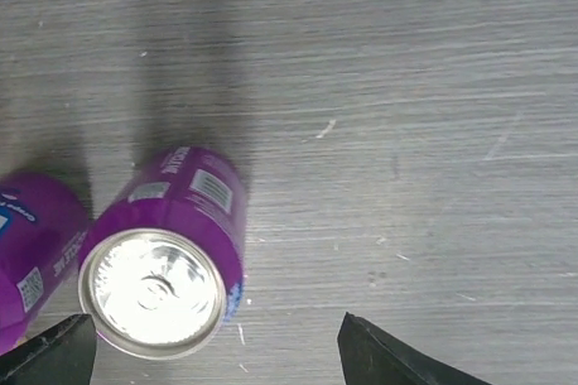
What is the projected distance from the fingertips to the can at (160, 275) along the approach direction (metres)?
0.029 m.

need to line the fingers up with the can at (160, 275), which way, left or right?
Left.

